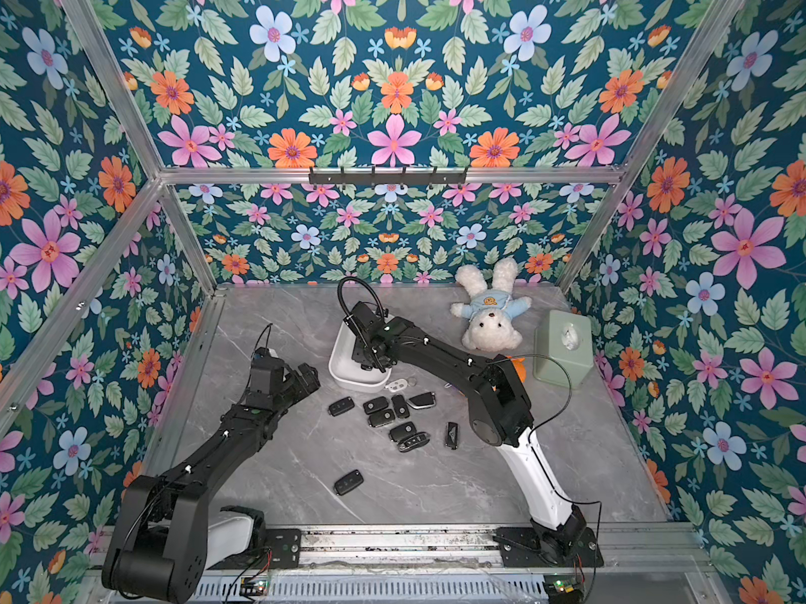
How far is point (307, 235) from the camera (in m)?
1.118
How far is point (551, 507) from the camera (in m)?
0.636
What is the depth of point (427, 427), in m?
0.919
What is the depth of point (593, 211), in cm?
104.5
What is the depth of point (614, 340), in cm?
101.7
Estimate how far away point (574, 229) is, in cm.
110.1
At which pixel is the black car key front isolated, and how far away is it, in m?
(351, 481), 0.827 m
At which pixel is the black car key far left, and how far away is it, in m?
(336, 408), 0.941 m
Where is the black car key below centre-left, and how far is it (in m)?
(384, 417), 0.920 m
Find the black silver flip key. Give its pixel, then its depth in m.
(419, 401), 0.958 m
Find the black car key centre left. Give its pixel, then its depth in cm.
(380, 403), 95.1 cm
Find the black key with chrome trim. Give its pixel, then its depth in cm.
(412, 443), 87.5 cm
